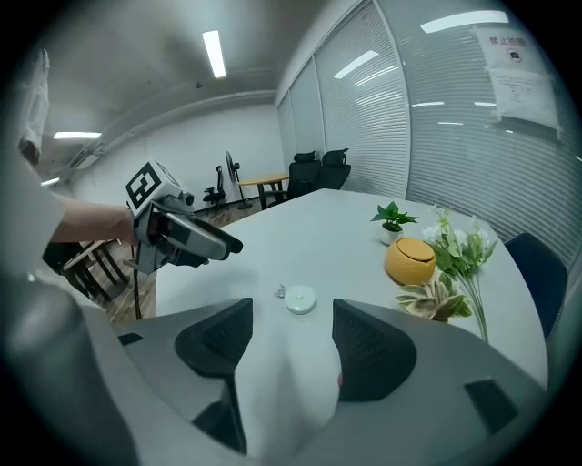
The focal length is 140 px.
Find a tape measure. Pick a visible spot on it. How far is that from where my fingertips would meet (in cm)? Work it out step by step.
Where the fingertips would meet: at (280, 296), depth ≈ 10.7 cm
Tape measure: at (300, 299), depth ≈ 21.2 cm
Ahead = object depth − fingertip depth = 21.2 − 10.7 = 10.5 cm
Right of the fingertips ≈ 2.6 cm
Down from the fingertips ≈ 6.0 cm
Distance = √(ahead² + right² + down²) = √(10.5² + 2.6² + 6.0²) = 12.4 cm
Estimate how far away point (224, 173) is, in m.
3.299
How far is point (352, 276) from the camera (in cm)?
24.8
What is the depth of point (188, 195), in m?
0.200
